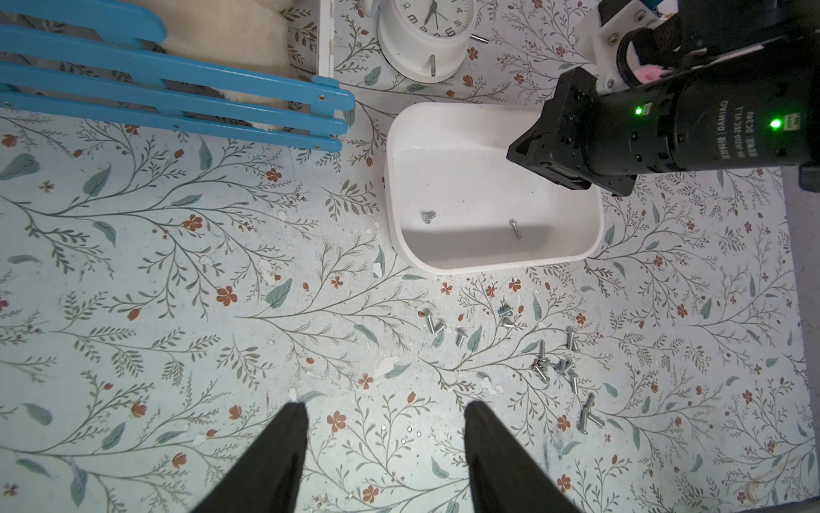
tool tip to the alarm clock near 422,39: 34.6 cm.
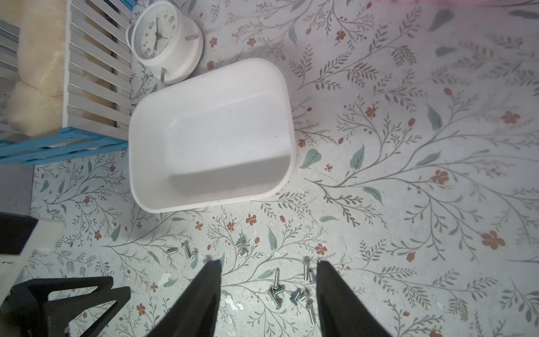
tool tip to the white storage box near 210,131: 26.3 cm.
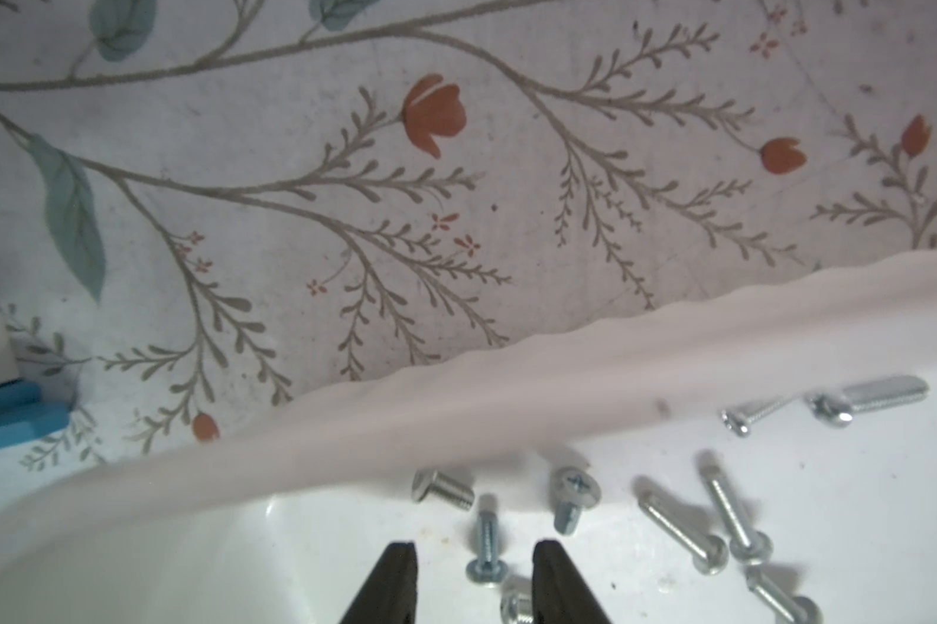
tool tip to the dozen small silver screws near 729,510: 6.3 cm.
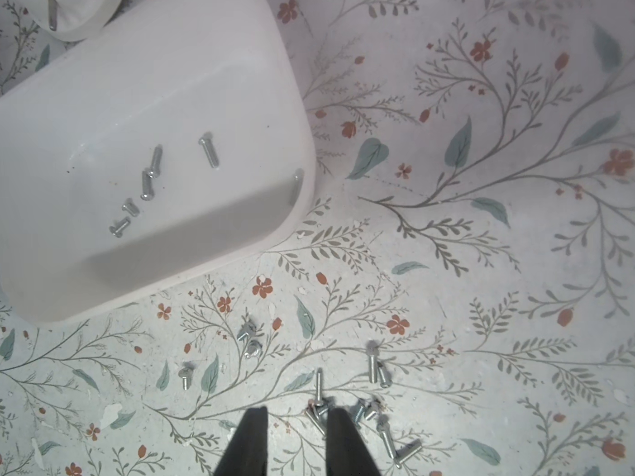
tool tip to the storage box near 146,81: 25.8 cm.
